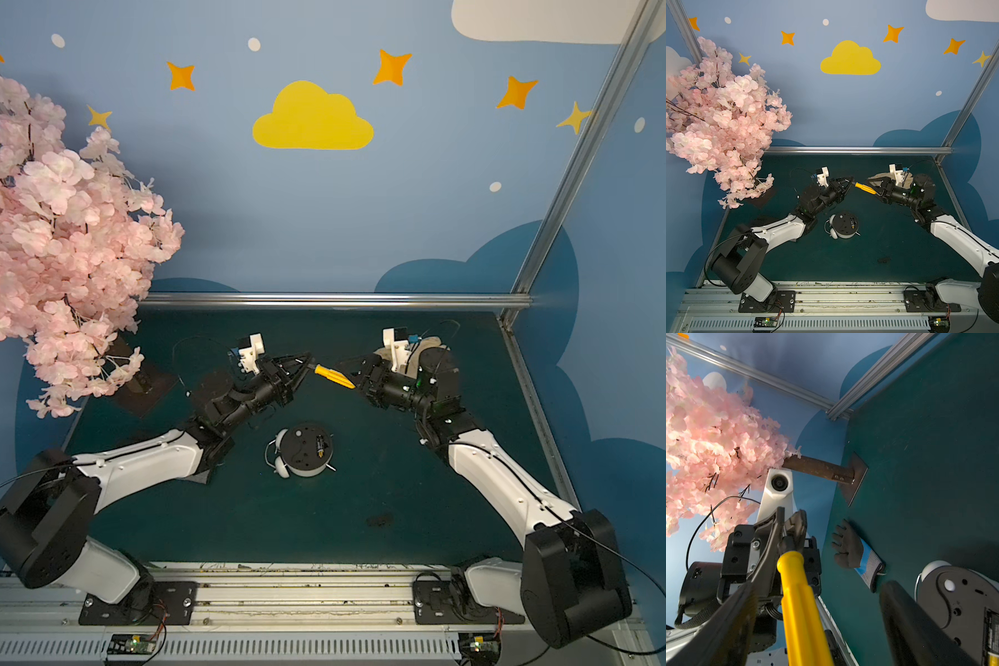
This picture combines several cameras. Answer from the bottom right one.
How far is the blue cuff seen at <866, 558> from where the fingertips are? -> Straight-line range from the fingertips to the blue cuff seen at <866, 558>: 41.5 cm.
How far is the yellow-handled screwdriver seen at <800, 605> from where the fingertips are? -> Straight-line range from the fingertips to the yellow-handled screwdriver seen at <800, 605>: 0.8 cm.
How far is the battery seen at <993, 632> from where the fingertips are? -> Straight-line range from the fingertips to the battery seen at <993, 632>: 22.4 cm.
